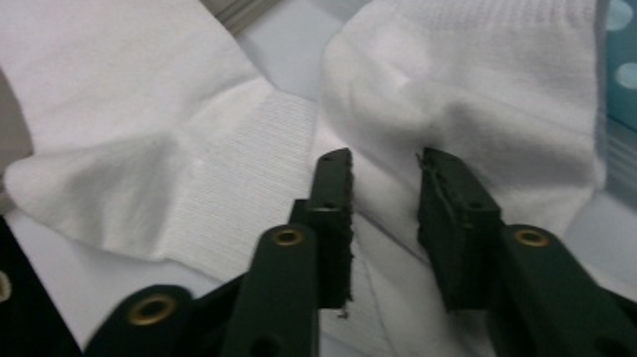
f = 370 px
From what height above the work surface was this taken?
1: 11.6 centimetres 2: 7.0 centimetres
1
